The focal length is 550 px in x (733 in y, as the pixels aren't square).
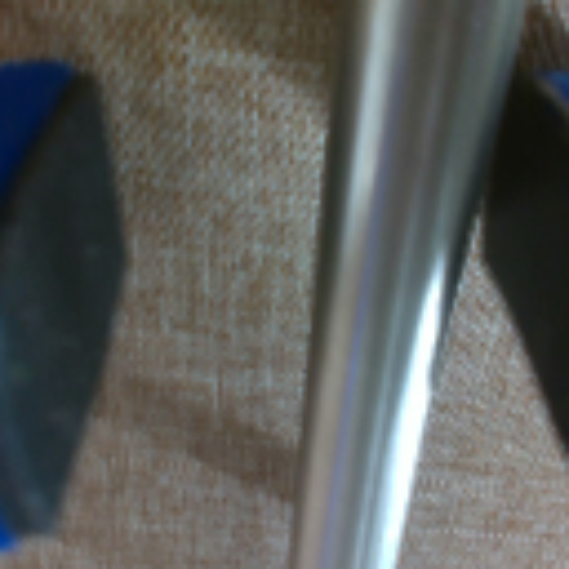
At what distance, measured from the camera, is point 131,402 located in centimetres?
8.8

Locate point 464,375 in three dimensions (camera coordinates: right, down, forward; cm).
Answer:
(2.8, 1.1, 8.6)

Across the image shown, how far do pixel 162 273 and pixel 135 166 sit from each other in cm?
1.2

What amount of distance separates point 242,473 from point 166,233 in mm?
34

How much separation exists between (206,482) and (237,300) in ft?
0.09

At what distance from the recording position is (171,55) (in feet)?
0.23

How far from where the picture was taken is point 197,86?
0.07 metres

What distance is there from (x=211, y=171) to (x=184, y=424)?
3.3 cm

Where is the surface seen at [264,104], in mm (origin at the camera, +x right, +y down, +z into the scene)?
(-3, -17, 71)

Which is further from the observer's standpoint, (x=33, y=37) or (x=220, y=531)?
(x=220, y=531)

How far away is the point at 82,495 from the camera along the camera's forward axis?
0.10m

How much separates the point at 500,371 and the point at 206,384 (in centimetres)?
4.6

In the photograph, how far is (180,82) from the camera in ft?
0.23

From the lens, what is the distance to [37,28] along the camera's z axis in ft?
0.22

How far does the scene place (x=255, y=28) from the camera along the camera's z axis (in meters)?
0.07

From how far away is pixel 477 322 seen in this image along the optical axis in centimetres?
8.2

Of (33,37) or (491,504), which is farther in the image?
(491,504)

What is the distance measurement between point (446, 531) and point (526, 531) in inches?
0.54

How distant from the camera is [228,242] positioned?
0.08 metres

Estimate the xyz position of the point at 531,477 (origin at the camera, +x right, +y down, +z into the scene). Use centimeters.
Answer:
(4.1, 2.4, 9.2)

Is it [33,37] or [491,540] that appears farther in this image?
[491,540]
